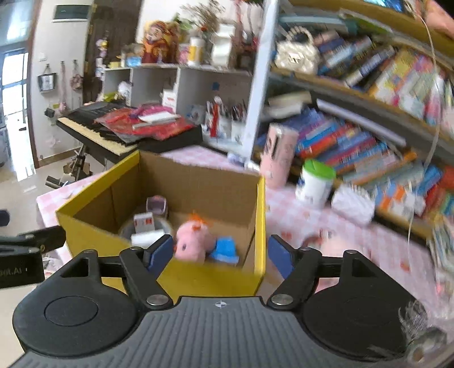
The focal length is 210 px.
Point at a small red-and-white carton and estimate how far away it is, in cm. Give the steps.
Location: (143, 222)
Opposite edges: (133, 224), (154, 220)
Apparent size = √((154 - 133)² + (224 - 220)²) = 21 px
Actual size ≈ 3.3 cm
Depth = focal length × actual size / apparent size = 210 × 3.3 / 21 = 33.0 cm
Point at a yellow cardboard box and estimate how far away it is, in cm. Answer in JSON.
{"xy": [199, 279], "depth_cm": 18.7}
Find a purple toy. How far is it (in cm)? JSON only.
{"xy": [156, 205], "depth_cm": 37.6}
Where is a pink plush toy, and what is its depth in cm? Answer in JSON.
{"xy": [193, 242], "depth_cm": 29.9}
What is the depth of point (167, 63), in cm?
89.5
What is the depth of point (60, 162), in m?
2.044
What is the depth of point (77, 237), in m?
0.202
